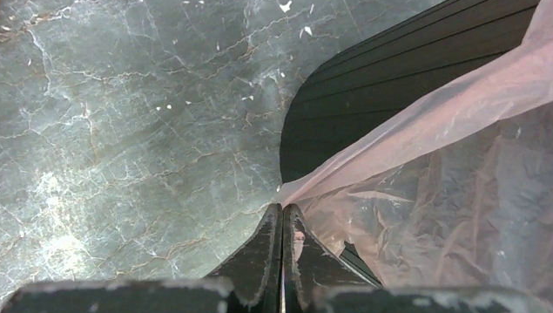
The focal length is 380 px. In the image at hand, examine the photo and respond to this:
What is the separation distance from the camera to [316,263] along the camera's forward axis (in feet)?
0.28

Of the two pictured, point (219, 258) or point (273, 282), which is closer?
point (273, 282)

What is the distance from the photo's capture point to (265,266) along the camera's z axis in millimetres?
86

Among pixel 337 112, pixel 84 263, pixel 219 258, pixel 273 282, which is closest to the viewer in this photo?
pixel 273 282

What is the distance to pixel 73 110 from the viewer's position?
243 mm

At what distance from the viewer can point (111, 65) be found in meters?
0.25

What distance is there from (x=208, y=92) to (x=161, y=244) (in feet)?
0.37

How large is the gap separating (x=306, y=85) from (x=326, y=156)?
8.7 centimetres

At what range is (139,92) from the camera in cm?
25.7

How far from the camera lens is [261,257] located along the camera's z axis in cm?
9.1

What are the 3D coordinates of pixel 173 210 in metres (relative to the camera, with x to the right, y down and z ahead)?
(-0.074, 0.039, 0.271)

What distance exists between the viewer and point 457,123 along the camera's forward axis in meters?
0.13

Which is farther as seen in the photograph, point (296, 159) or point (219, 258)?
point (219, 258)

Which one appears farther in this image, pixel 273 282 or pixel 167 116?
pixel 167 116

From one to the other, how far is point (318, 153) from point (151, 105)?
11.9cm

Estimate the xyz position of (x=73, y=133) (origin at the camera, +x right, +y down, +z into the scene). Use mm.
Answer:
(-130, -14, 244)

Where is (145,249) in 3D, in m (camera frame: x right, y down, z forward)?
(-0.092, 0.066, 0.266)

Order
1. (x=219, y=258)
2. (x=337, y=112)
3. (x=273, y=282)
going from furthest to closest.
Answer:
(x=219, y=258) → (x=337, y=112) → (x=273, y=282)

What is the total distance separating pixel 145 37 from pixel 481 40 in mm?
204

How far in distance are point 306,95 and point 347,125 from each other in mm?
77

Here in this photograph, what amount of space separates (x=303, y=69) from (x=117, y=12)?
0.14 meters

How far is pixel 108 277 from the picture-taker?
25.8 cm

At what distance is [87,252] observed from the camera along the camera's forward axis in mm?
252
